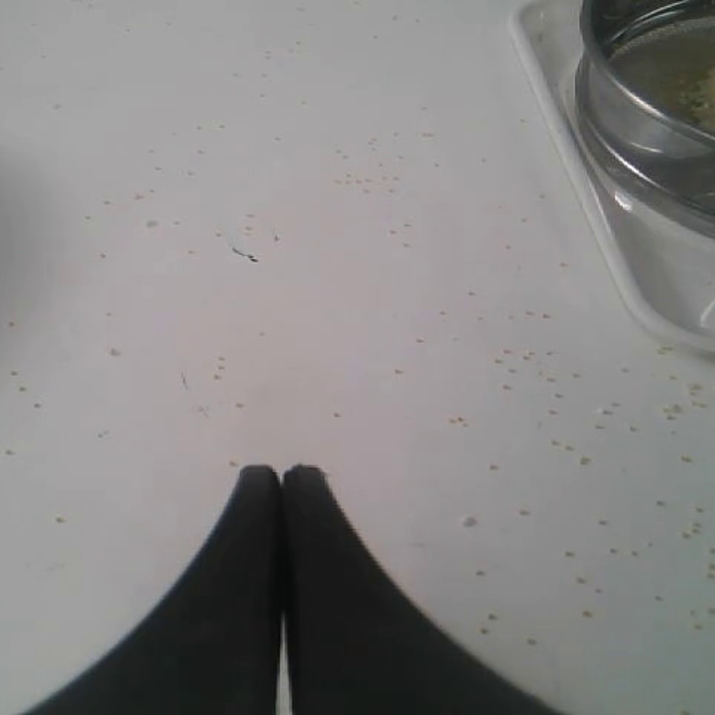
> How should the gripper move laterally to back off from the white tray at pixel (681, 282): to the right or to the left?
Left.
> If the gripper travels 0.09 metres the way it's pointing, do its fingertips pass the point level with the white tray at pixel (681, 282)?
Nope.
